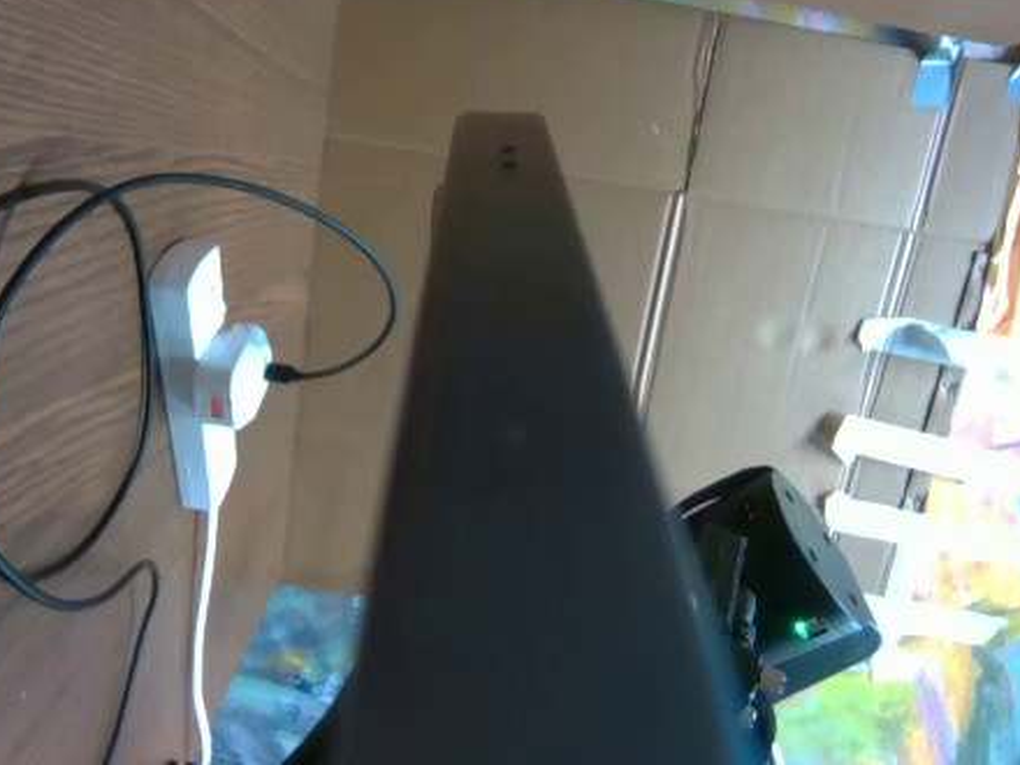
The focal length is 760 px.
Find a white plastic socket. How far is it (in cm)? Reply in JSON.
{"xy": [214, 360], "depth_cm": 46.8}
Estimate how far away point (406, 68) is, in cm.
89.3
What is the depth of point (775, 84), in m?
0.916
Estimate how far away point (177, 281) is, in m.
0.440
